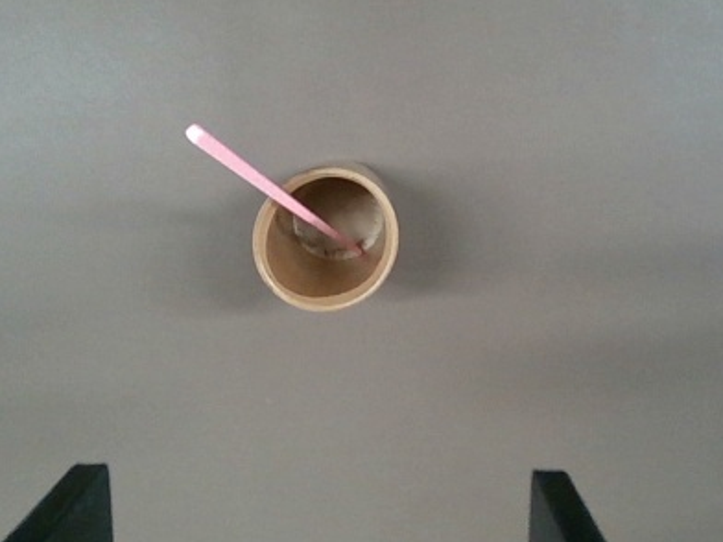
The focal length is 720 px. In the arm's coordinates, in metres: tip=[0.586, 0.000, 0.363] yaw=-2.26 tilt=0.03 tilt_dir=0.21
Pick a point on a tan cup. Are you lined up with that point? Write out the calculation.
Tan cup: at (318, 275)
Going straight down, the gripper lands at: (359, 286)
Error right in the image ≈ -0.028 m
Error up in the image ≈ -0.004 m
Image right, in the arm's axes = (cos(yaw), sin(yaw)) = (cos(-2.26), sin(-2.26)) = (-0.636, -0.772)
Image up, in the arm's axes = (-sin(yaw), cos(yaw)) = (0.772, -0.636)
Move = error right · image right + error up · image up = -0.028 · (-0.636, -0.772) + (-0.004) · (0.772, -0.636) = (0.015, 0.024) m
Target = tip + move = (0.586, 0.000) + (0.015, 0.024) = (0.601, 0.024) m
Distance to move = √(0.015² + 0.024²) = 0.028 m
Lined up (within 0.02 m)? 0.028 ≥ 0.02, so no
